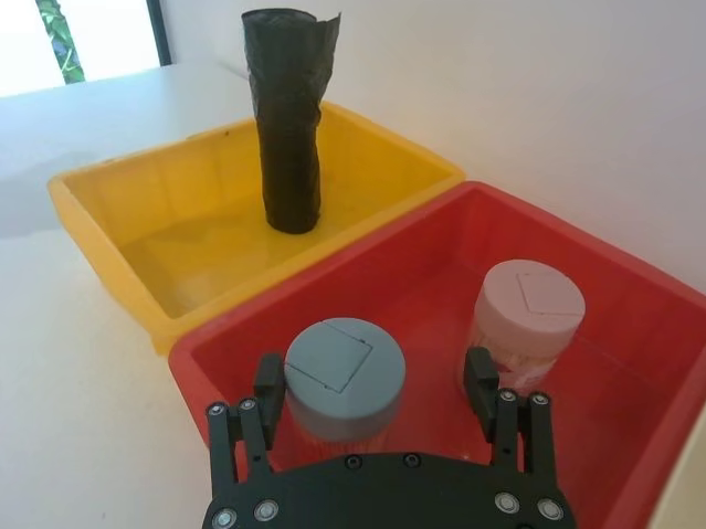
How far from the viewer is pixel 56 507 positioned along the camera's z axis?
0.210m

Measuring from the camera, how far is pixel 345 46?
1.423 ft

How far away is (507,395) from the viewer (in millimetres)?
148

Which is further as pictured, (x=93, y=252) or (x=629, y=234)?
(x=629, y=234)

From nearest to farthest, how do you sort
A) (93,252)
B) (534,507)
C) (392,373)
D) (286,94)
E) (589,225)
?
(534,507) < (392,373) < (93,252) < (286,94) < (589,225)

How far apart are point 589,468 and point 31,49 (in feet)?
5.262

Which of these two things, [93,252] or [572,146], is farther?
[572,146]

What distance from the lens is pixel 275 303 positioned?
8.58 inches

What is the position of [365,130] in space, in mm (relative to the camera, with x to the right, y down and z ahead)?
(10, -114, 371)

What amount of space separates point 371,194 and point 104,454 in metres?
0.277

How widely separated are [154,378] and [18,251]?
0.584 feet

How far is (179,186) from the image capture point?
0.347 metres

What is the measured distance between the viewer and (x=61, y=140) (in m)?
0.469

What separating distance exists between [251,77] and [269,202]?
0.324 ft

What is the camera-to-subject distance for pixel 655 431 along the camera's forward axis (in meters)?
0.171

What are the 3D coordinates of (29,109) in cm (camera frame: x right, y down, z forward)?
(-38.8, -18.6, 51.8)

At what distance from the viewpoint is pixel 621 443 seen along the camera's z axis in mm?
239

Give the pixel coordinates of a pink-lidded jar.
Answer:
(529, 309)

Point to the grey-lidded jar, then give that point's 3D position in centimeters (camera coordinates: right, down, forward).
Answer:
(344, 376), at (-0.3, 4.3, 16.8)
